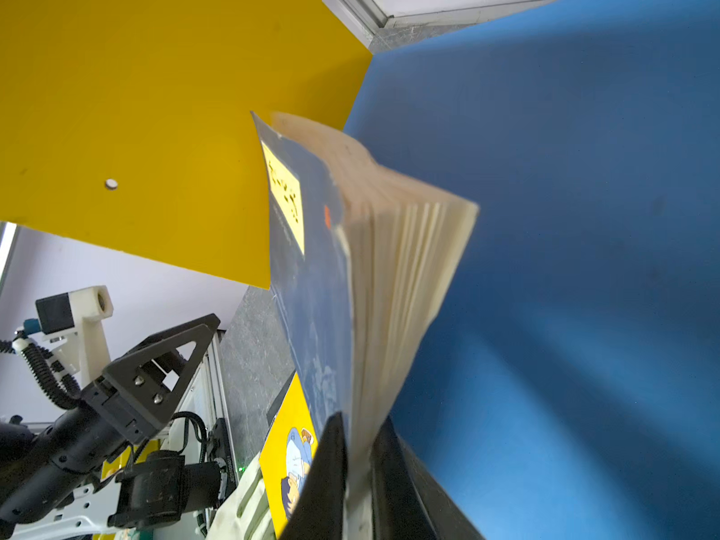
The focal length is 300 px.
Question: Does the camera see the spot at pixel (491,367) from a shorter distance than the spot at pixel (287,219)?
Answer: yes

Question: Which has the lower depth value, the spot at pixel (14,502) or the spot at pixel (163,96)?
Answer: spot at pixel (163,96)

Question: Assess if the spot at pixel (185,110) is at a larger distance from the camera than the spot at pixel (551,461).
Answer: yes

